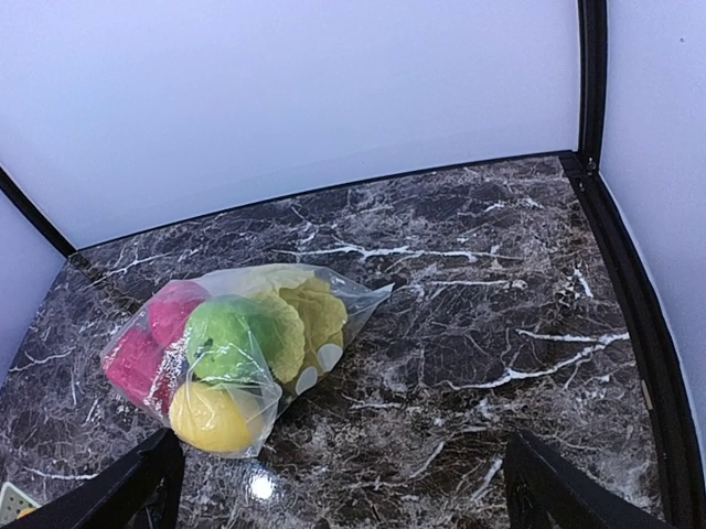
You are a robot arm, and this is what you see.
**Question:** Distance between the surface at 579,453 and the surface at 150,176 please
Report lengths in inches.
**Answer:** 30.0in

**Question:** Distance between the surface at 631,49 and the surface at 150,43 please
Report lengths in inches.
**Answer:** 25.1in

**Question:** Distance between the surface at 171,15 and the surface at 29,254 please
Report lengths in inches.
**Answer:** 28.7in

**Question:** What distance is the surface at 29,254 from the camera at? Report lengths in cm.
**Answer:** 74.3cm

